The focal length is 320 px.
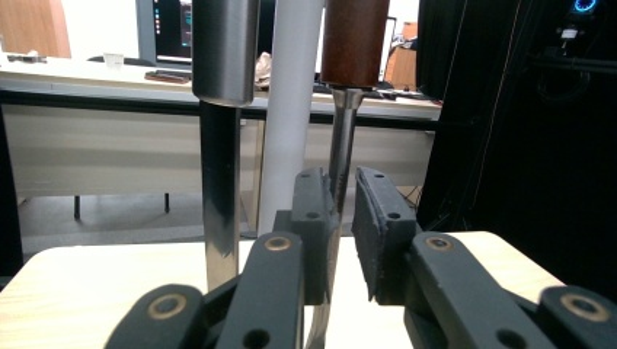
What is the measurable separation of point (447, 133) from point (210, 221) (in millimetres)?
1342

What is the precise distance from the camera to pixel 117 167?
1.345m

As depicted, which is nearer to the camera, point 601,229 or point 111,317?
point 111,317

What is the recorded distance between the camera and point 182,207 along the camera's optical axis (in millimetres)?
1801

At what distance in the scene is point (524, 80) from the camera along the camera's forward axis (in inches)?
48.26

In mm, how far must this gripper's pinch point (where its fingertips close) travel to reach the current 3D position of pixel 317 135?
1471

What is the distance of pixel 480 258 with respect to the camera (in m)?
0.557

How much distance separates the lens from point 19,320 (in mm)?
339

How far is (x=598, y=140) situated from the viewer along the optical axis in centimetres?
104.0

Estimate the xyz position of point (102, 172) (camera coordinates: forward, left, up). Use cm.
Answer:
(133.5, 88.0, 0.9)

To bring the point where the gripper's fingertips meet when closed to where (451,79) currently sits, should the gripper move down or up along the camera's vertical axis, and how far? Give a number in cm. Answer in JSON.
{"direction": "up", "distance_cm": 38.0}

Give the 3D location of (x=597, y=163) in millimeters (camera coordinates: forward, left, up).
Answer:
(1043, -959, 36)

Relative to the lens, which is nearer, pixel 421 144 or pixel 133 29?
pixel 421 144

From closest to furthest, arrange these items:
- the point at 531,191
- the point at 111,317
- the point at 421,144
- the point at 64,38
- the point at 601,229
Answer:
the point at 111,317 → the point at 601,229 → the point at 531,191 → the point at 421,144 → the point at 64,38

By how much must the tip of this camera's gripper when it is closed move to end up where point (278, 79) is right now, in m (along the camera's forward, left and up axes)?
(0.016, 0.022, 0.047)

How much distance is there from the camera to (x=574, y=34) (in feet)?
3.564

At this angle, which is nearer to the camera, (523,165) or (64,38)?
(523,165)

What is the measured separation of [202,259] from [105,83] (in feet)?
3.430

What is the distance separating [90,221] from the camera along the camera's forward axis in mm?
1567

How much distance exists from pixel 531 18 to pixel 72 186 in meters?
1.904

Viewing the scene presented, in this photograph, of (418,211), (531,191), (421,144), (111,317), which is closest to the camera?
(111,317)

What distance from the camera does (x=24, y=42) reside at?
320.6cm

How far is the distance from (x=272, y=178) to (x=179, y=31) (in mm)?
1639

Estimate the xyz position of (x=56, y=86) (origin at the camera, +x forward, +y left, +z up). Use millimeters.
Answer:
(1110, 898, 312)

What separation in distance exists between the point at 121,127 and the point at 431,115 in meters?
1.410

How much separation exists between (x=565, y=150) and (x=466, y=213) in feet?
1.495

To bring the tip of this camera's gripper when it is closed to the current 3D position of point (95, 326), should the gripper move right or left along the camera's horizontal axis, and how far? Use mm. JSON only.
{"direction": "left", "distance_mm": 244}
